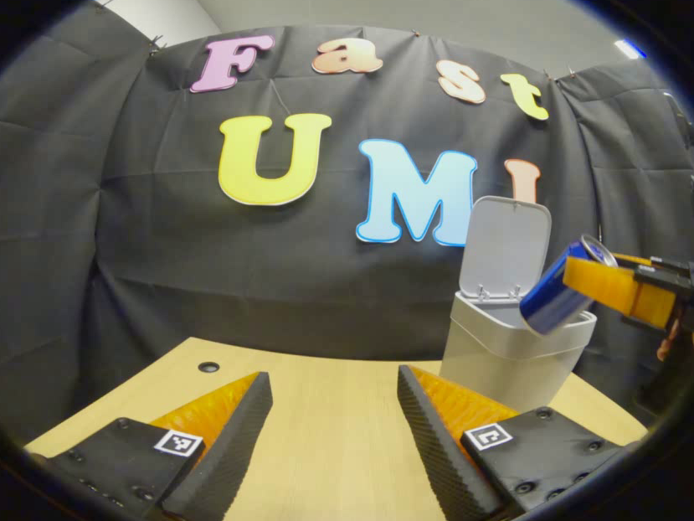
Pick the nearer of pixel x=206, y=358 and pixel x=415, y=392.

pixel x=415, y=392

Pixel x=175, y=316 closer than 340 millimetres to the lens?

No

What is the distance between the camera and pixel x=348, y=345? Use mm. Roughly is fine. Leave out the unit.

758

Depth to pixel x=320, y=261, please. Use mm. Roughly is fine. Leave out the unit.

725

Can you measure pixel x=320, y=261 to pixel x=196, y=259? Use mm. Roughly is fine. Leave out the unit.

378

Pixel x=206, y=358 is how far from pixel x=175, y=316? Use mm. Roughly is fine. Leave out the unit.

240

What's the depth of pixel x=175, y=190 in this frame? Use mm. Roughly is fine. Leave out the unit.

682

How far is pixel x=196, y=259 from where the picture was taken? Use mm. Roughly is fine. Leave out the unit.

712

